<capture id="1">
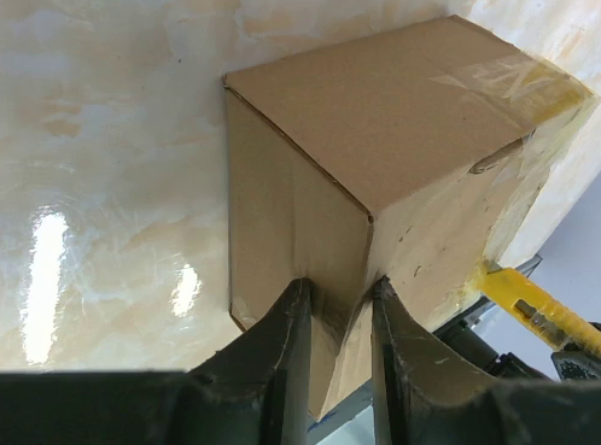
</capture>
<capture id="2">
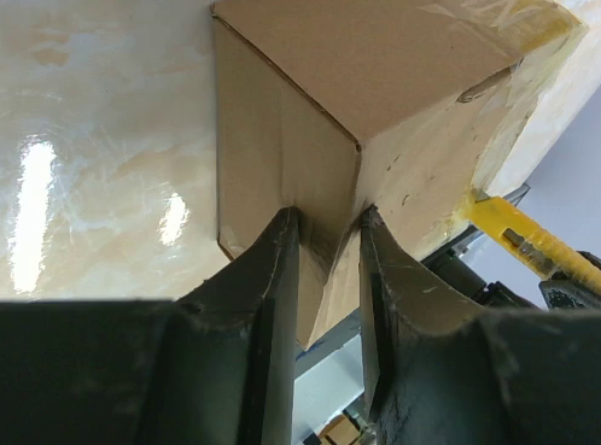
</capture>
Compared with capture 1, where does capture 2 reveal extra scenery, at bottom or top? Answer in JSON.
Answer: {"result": "bottom"}
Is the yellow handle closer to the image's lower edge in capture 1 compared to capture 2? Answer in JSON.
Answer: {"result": "yes"}
